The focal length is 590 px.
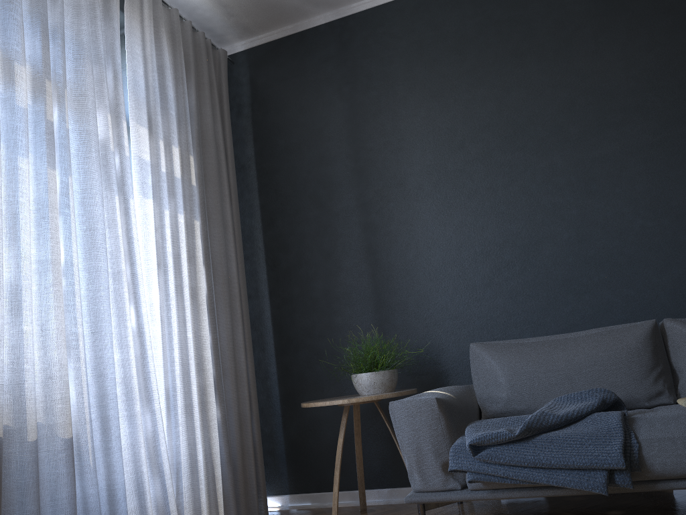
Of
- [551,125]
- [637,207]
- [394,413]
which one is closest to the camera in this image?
[394,413]

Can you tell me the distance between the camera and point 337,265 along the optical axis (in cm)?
357

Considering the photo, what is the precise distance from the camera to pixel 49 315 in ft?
6.70

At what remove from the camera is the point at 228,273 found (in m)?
3.28

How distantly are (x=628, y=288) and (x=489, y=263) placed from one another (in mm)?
704

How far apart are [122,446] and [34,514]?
17.6 inches

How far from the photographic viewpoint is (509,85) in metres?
3.36

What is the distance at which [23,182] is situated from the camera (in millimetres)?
2033

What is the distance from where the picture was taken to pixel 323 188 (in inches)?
144

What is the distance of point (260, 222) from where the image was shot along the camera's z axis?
3.79 meters

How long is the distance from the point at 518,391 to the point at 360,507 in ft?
3.58

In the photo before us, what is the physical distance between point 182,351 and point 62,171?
97 cm

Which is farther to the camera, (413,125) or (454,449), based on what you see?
(413,125)

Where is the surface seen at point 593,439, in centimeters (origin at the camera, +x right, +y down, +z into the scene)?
(90, 62, 213)

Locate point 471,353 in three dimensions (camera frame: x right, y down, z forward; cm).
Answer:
(64, 43, 294)

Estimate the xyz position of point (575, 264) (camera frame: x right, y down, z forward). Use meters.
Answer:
(1.22, -0.01, 3.11)

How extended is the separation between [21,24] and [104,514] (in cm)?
179

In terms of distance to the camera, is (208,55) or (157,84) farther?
(208,55)

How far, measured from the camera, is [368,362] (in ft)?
9.48

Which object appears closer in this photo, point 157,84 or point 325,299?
point 157,84

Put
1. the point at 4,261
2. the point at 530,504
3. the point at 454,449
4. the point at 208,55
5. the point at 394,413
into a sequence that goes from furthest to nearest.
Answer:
1. the point at 208,55
2. the point at 530,504
3. the point at 394,413
4. the point at 454,449
5. the point at 4,261

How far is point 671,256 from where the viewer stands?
2.97 metres

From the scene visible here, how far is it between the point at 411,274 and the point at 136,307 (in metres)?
1.58
